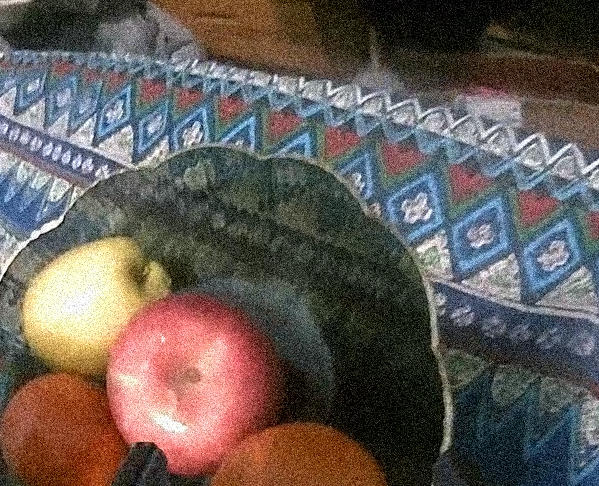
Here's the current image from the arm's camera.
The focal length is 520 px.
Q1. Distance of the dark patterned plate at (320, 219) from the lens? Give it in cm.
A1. Around 25.4 cm.

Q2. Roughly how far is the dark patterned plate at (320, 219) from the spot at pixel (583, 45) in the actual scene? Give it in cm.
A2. That's roughly 55.9 cm.

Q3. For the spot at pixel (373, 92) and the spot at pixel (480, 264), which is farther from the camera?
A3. It's the spot at pixel (373, 92).

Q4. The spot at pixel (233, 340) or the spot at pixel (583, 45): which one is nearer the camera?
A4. The spot at pixel (233, 340) is in front.

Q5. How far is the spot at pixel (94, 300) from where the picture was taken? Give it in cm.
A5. 20.9 cm.

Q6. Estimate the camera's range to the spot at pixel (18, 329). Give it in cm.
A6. I'd say 26.2 cm.

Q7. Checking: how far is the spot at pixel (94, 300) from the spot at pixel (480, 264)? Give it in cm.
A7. Just about 17.1 cm.

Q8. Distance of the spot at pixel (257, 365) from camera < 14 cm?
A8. no

